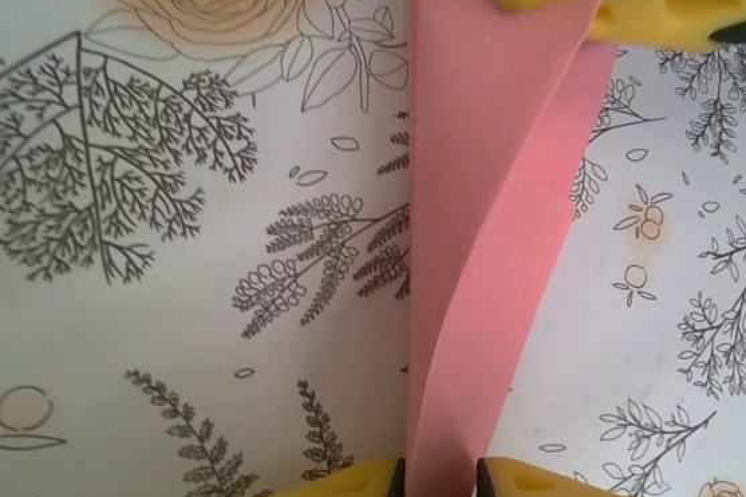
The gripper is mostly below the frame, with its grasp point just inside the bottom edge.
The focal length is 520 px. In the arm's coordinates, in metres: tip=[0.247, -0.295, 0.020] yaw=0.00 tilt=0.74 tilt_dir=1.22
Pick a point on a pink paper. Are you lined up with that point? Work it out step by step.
Pink paper: pixel (504, 113)
Where the gripper would land if it went straight down: (443, 479)
Offset right in the picture ≈ 0.004 m
Offset up in the picture ≈ 0.059 m
Picture right, in the arm's axes = (cos(yaw), sin(yaw)) = (cos(0.00), sin(0.00)) = (1.000, 0.000)
Picture up, in the arm's axes = (-sin(yaw), cos(yaw)) = (0.000, 1.000)
Move = offset right × picture right + offset up × picture up = 0.004 × (1.000, 0.000) + 0.059 × (0.000, 1.000) = (0.004, 0.059) m
Target = tip + move = (0.247, -0.295) + (0.004, 0.059) = (0.251, -0.236) m
Distance to move = √(0.004² + 0.059²) = 0.059 m
Lined up (within 0.02 m)? 0.059 ≥ 0.02, so no
